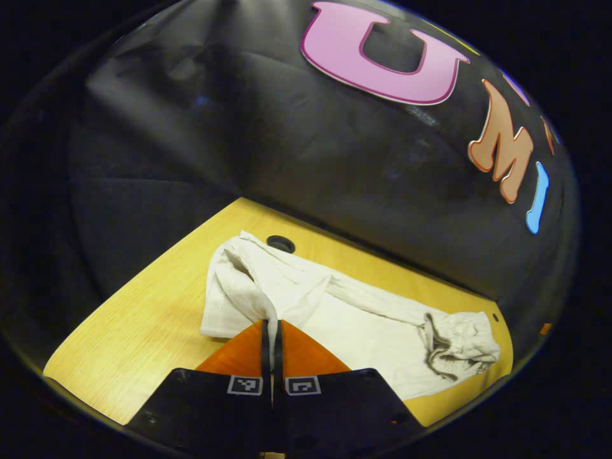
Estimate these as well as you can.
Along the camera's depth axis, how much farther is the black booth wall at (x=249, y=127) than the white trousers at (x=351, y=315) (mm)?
About 64 mm.
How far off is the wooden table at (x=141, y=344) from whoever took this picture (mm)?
About 113 mm.
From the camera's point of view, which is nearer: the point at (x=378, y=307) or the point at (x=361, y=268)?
The point at (x=378, y=307).
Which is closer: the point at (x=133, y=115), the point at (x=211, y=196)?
The point at (x=133, y=115).
